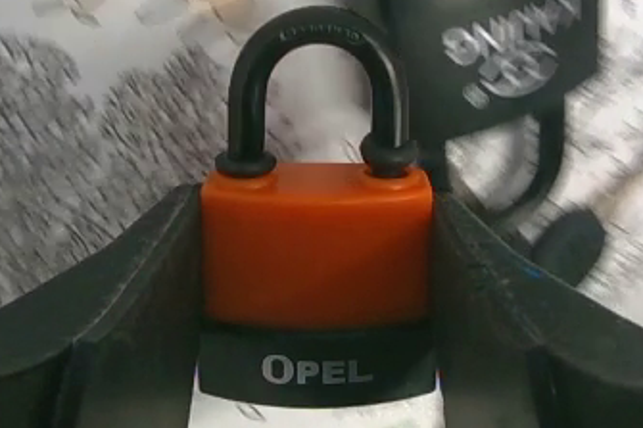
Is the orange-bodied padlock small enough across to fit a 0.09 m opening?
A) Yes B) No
A)

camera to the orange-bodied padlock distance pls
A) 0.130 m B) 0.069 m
A)

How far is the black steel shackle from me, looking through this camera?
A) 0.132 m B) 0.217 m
A)

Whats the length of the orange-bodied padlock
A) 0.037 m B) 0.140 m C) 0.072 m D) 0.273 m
C)

